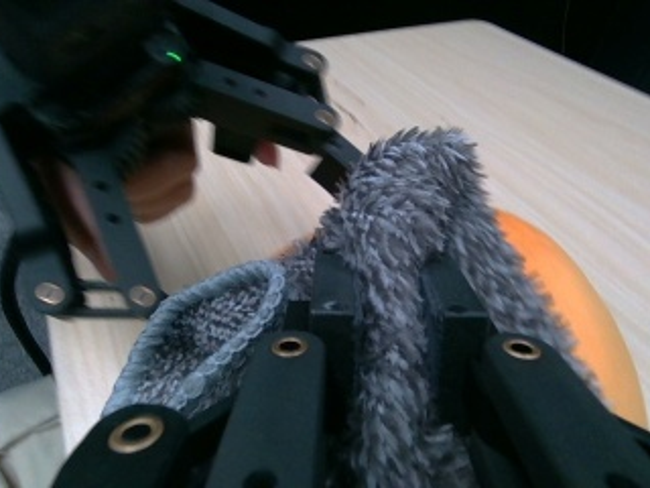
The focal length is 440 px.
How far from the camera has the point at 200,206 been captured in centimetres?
30.6

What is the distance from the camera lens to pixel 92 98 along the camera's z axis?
0.132m

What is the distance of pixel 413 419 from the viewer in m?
0.070

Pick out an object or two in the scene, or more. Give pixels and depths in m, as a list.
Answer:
- grey furry fabric [413, 222]: 0.082 m

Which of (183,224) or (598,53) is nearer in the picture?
(183,224)

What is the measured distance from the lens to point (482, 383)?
65 mm

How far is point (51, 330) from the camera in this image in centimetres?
22.8

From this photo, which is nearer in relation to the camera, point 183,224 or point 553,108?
point 183,224

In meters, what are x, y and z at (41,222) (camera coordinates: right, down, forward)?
(-0.077, -0.006, 0.120)

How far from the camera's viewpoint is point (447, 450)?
0.071 m

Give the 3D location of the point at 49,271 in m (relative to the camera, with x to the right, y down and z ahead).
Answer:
(-0.073, 0.007, 0.118)

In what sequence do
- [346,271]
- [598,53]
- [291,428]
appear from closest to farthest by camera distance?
[291,428]
[346,271]
[598,53]

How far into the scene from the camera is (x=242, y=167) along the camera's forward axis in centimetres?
34.2

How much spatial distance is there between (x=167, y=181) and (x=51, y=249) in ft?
0.218

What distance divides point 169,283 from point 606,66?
1.625 meters

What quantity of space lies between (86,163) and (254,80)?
0.196 feet

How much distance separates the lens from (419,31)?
59.7 cm

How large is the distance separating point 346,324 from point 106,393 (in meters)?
0.180
